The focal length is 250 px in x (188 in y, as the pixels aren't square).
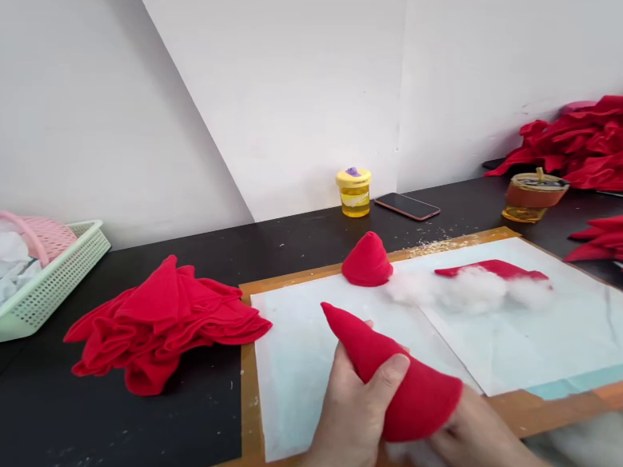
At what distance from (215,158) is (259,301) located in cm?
41.0

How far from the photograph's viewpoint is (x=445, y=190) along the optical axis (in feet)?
2.389

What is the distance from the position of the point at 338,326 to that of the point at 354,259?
6.61 inches

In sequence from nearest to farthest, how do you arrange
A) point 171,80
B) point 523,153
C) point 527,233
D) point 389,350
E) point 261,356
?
point 389,350 < point 261,356 < point 171,80 < point 527,233 < point 523,153

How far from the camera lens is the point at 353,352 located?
0.886ft

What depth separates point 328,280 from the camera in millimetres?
472

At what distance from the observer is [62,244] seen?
537mm

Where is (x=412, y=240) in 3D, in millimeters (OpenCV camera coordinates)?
(217, 19, 542)

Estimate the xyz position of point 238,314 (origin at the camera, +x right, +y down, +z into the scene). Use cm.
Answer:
(-11.0, 16.2, 39.2)

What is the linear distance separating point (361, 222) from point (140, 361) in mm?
528

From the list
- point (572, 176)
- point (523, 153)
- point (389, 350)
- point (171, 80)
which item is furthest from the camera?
point (523, 153)

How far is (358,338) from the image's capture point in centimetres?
27.5

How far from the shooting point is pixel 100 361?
0.316 metres

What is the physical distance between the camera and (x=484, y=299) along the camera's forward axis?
0.366 meters

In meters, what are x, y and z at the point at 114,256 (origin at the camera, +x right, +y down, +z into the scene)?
(-0.534, 0.080, 0.682)

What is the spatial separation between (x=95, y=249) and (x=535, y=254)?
951mm

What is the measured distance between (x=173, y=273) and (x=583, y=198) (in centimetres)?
91.0

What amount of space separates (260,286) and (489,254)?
1.428ft

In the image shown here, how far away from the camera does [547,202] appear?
0.497m

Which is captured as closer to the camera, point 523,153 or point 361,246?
point 361,246

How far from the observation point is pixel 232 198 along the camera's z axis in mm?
646

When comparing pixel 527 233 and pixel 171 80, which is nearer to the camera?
pixel 171 80
